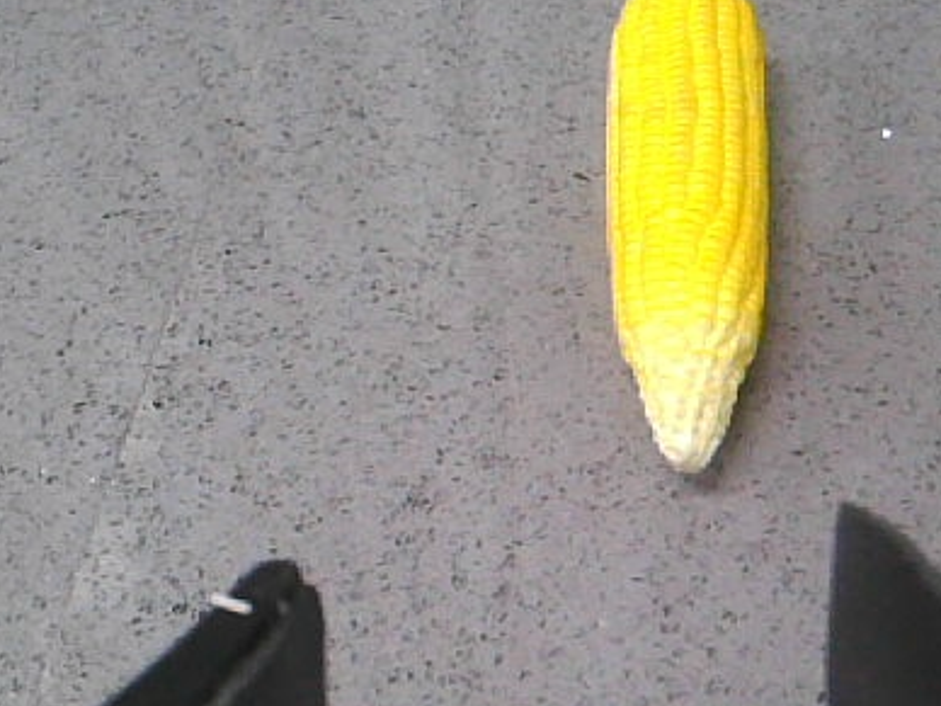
With respect to the gripper tips, the lateral displacement of the corn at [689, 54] is 3.5 centimeters right.
Aligning the fingers with the corn, as seen in the wrist camera, takes a vertical move of 1.6 centimeters up.
Looking down the gripper's axis, the fingertips are behind the corn by 27.3 centimeters.
